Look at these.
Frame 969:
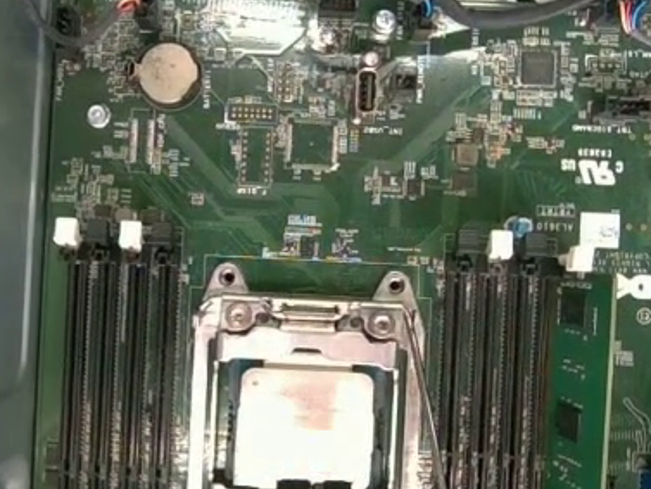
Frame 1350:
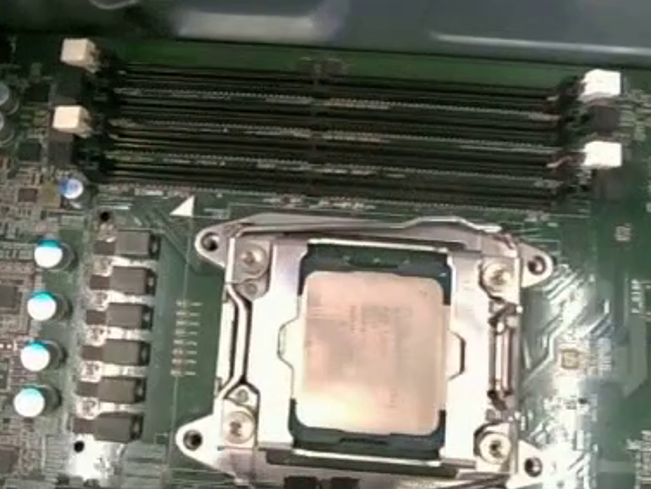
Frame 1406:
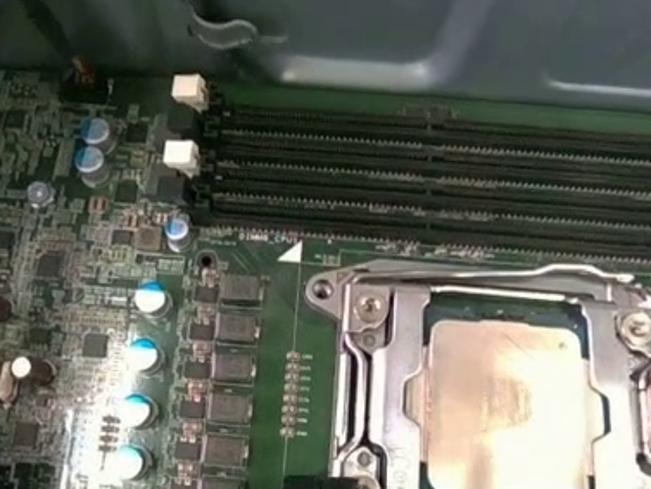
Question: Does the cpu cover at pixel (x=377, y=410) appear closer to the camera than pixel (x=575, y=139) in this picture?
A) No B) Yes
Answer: B

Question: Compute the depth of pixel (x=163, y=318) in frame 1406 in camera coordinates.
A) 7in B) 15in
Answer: A

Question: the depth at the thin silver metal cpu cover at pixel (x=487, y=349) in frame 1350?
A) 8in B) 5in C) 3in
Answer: A

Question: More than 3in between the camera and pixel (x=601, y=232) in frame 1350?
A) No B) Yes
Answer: B

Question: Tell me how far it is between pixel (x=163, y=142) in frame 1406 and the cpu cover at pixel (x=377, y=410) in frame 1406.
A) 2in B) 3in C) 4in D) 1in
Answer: C

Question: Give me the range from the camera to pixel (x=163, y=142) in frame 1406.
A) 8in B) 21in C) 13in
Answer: A

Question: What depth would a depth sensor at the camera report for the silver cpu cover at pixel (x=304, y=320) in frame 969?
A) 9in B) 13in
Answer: A

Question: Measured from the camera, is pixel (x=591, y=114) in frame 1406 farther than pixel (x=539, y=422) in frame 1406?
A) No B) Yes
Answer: B

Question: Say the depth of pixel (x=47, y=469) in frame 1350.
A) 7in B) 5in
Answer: A

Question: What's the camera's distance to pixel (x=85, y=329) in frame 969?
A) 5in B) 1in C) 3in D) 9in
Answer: D

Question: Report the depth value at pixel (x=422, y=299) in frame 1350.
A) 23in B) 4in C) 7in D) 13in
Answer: C

